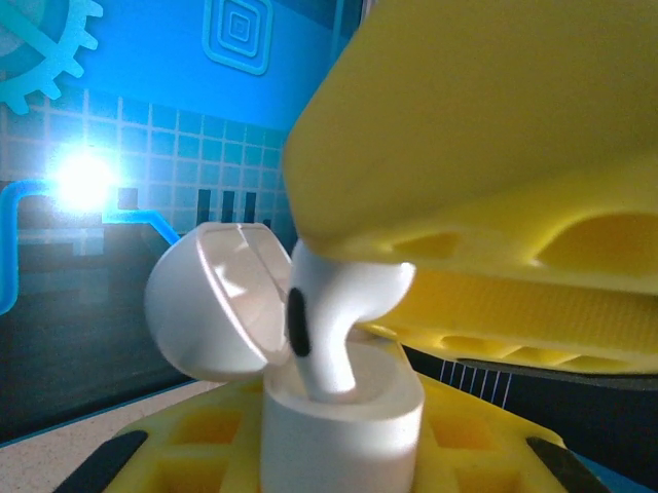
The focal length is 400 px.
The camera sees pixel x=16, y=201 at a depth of 427 mm.
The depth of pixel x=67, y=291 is 481 mm.
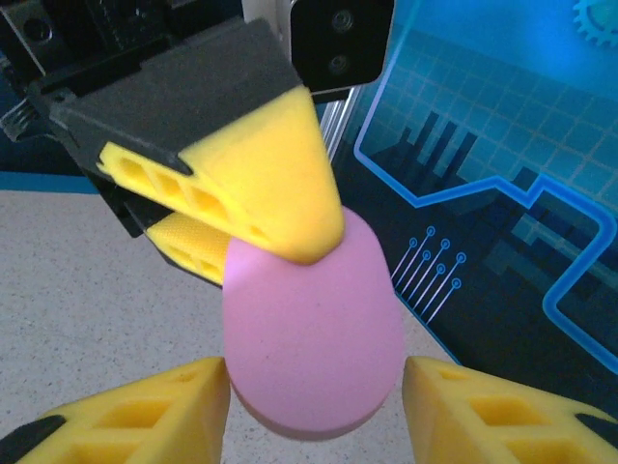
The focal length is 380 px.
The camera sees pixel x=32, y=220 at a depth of 527 mm.
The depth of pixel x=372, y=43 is 151 mm.
